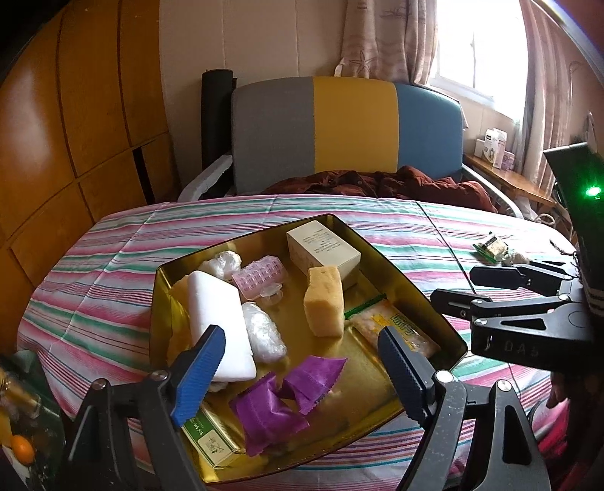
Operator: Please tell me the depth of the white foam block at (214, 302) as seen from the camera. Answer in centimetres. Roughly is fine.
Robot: around 19 cm
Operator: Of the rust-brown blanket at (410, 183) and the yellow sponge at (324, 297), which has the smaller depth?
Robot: the yellow sponge
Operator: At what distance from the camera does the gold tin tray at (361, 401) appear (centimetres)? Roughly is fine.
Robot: around 19 cm
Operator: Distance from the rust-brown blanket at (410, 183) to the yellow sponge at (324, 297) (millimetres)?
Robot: around 739 mm
